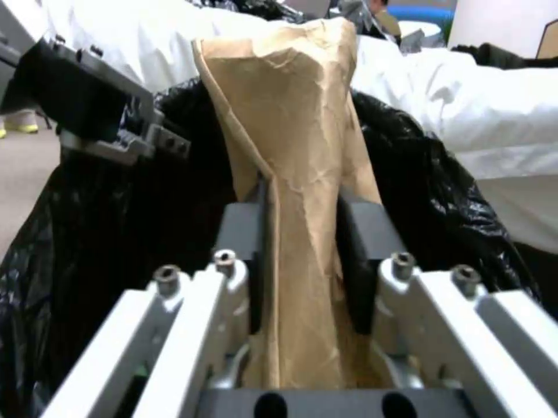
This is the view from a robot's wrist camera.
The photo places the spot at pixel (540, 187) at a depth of 0.457 m.
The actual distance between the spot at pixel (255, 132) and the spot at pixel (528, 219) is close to 0.573 m.
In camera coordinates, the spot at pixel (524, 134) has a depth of 0.443 m.
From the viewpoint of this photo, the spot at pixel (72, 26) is 0.571 m away.
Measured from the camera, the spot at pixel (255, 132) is 0.118 m away.
